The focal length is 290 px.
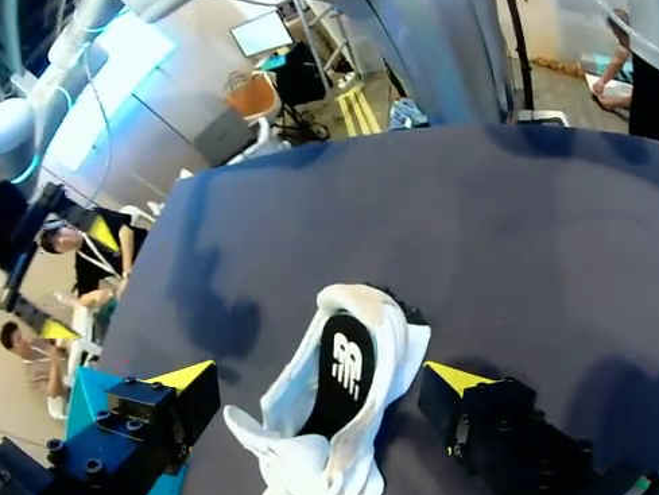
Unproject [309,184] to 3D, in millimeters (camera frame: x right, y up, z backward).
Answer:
(-35, 112, -494)

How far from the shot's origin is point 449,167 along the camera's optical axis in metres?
0.358

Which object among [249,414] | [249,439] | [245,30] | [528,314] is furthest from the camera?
[245,30]

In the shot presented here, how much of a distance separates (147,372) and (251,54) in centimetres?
275.4

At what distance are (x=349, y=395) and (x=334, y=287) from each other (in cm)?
10.2

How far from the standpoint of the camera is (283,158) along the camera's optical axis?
1.932 ft

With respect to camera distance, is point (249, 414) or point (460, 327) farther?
point (249, 414)

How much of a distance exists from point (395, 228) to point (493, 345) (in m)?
0.188

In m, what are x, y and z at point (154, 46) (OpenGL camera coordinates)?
(-1.076, 1.278, -1.196)

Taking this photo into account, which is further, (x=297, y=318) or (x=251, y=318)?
(x=251, y=318)

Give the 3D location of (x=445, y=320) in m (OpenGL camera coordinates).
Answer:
(0.120, -0.074, -0.269)

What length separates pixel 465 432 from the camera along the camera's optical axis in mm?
63

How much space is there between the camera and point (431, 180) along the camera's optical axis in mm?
364

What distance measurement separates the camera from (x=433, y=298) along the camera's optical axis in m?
0.287

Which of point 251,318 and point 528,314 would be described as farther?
point 251,318

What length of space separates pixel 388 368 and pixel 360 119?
1.984 m

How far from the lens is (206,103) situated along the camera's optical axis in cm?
199.4

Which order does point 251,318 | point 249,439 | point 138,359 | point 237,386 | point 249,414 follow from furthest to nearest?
point 138,359
point 251,318
point 237,386
point 249,414
point 249,439

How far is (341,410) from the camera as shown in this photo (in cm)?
23.1

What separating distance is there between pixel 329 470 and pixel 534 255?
0.278 m

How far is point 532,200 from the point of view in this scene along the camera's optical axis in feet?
0.892

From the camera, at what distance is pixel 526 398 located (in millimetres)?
63

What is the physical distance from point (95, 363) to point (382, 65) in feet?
9.820
